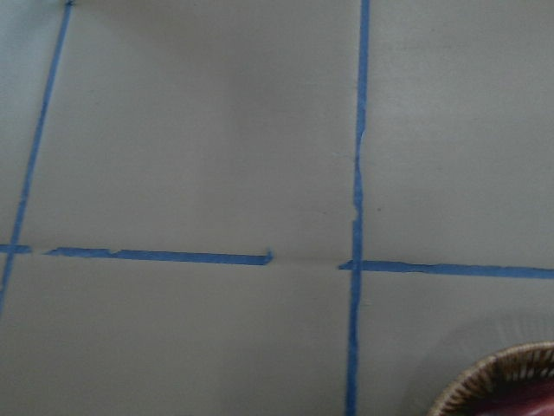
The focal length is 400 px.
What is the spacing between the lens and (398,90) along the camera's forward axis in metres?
0.439

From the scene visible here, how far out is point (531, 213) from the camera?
0.385 meters

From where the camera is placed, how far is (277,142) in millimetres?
448

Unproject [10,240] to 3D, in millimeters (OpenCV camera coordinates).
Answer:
(-317, 40, 473)

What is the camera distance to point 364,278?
15.57 inches

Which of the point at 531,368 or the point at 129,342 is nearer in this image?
the point at 531,368

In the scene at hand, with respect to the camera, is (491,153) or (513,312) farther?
(491,153)

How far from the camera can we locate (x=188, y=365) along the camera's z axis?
403mm

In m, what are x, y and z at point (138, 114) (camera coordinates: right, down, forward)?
(-0.171, -0.112, 0.488)

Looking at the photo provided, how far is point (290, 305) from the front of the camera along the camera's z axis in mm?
401

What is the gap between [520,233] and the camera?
1.254 feet

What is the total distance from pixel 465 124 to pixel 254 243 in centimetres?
25.3

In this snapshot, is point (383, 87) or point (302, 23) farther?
point (302, 23)

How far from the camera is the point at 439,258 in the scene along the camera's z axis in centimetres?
38.9

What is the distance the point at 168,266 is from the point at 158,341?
7.8cm

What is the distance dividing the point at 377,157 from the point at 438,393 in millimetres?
232

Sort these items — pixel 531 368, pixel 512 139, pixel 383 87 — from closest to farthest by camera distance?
pixel 531 368 → pixel 512 139 → pixel 383 87

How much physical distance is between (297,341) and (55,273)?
0.283 meters

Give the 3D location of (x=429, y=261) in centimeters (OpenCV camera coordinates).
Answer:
(14.8, 5.3, 39.0)

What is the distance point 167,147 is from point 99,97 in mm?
122

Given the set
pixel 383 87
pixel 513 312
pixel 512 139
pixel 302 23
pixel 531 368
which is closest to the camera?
pixel 531 368

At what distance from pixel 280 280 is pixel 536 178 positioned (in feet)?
0.890

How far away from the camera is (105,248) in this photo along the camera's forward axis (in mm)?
451
